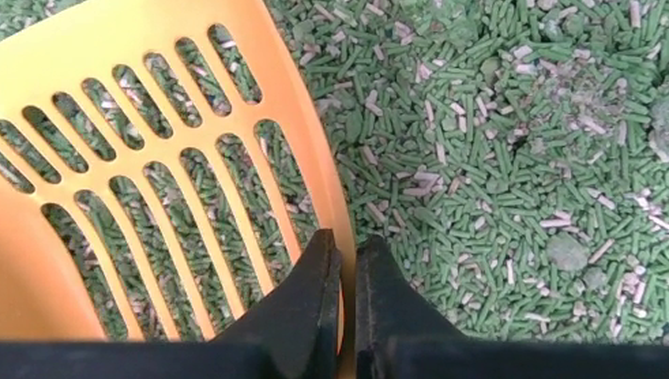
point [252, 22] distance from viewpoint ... 12.5 centimeters.
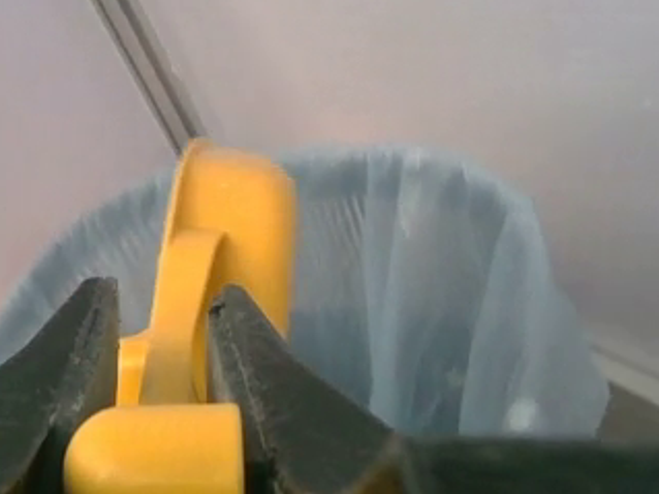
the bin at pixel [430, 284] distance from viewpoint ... 40.1 centimeters.
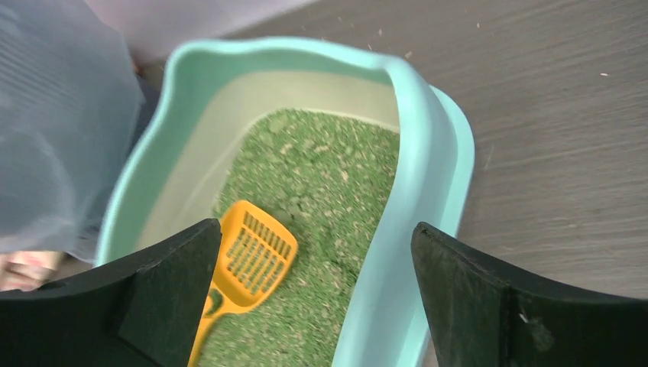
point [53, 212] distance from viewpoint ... 31.8 centimeters.
